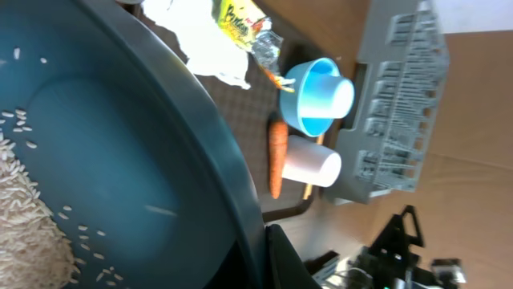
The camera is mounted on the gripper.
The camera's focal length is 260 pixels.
If a detector's box slid from the rice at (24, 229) onto the white cup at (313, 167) by mistake, did it slide right or left? Right.
A tight bounding box around the rice must grow to also include the white cup. Which side edge has to be pushed outward, the left or right one? Right.
If the rice were picked up and set down right beside the carrot, would it have moved mostly toward the camera or away from the camera? Away from the camera.
